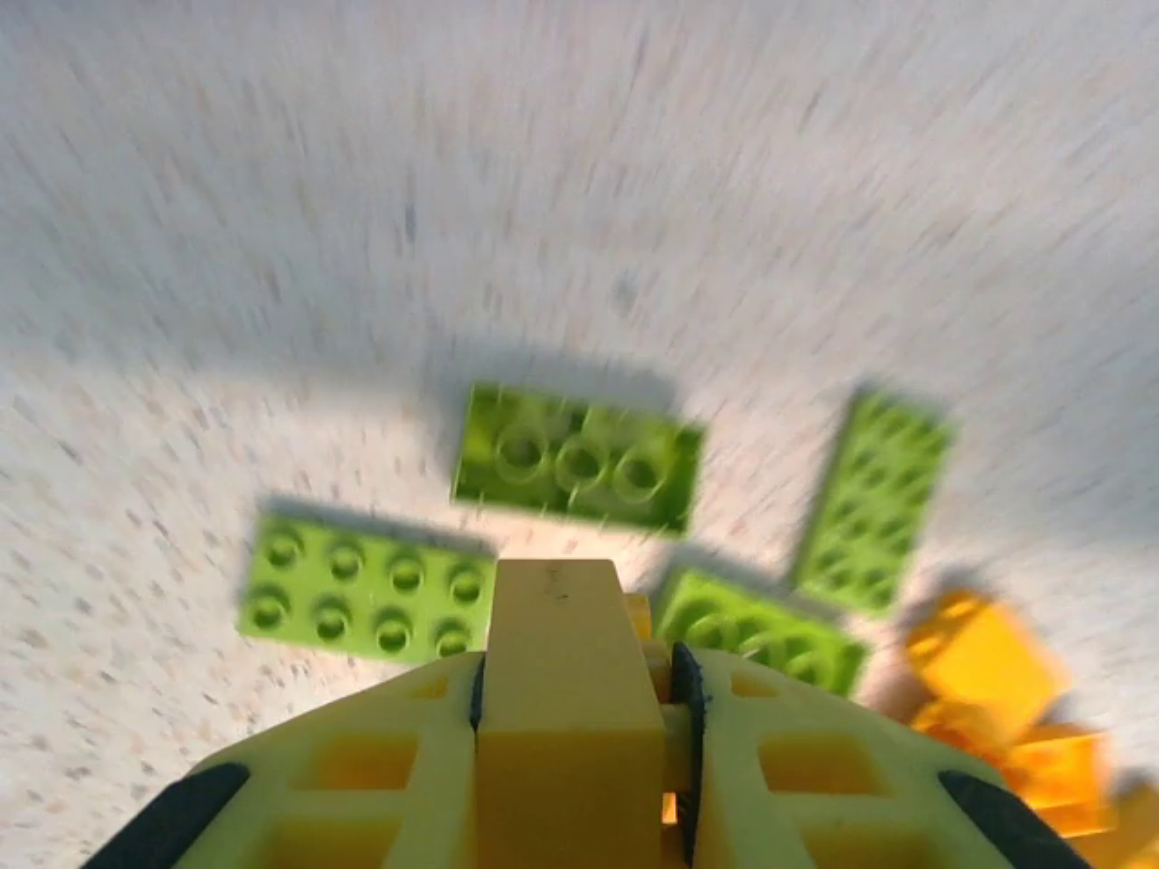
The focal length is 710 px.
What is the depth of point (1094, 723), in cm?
23.6
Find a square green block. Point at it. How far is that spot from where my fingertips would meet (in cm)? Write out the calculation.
Where the fingertips would meet: pixel (588, 692), depth: about 9.3 cm
Square green block: pixel (545, 453), depth: about 18.3 cm
Forward = object depth - fingertip depth = 18.3 - 9.3 = 9.0 cm
Right of the fingertips: about -1.0 cm
Down from the fingertips: about -2.9 cm
Straight-line distance = sqrt(forward^2 + right^2 + down^2) = sqrt(9.0^2 + (-1.0)^2 + (-2.9)^2) = 9.5 cm
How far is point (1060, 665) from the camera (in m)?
0.23
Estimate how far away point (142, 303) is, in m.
0.18
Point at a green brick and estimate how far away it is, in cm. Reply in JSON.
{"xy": [707, 614], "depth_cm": 20.3}
